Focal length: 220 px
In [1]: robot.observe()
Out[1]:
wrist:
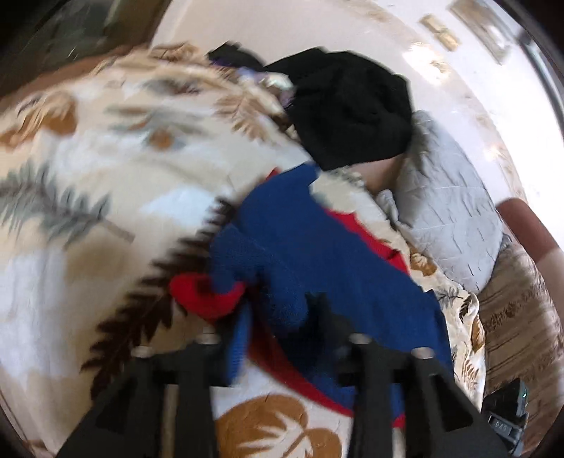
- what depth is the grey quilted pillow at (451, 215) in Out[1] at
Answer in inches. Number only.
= 16.5
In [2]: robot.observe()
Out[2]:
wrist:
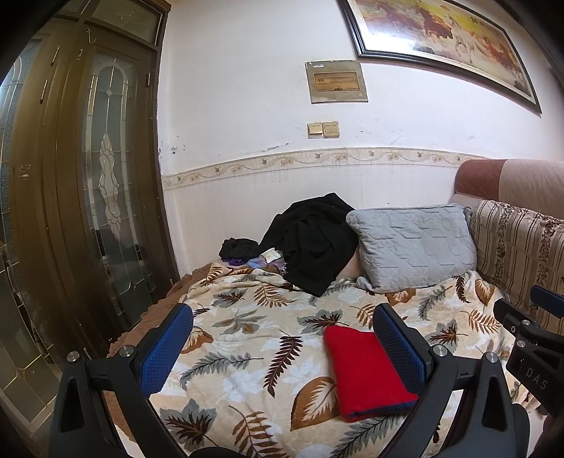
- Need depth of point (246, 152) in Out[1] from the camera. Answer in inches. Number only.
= 11.2
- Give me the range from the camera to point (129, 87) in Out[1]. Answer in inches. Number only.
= 9.0
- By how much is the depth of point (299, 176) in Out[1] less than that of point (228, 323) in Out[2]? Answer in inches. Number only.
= 16.2
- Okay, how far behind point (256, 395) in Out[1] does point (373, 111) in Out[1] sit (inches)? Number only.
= 12.6
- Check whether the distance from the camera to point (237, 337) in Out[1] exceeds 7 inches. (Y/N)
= N
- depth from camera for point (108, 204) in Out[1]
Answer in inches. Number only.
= 5.1
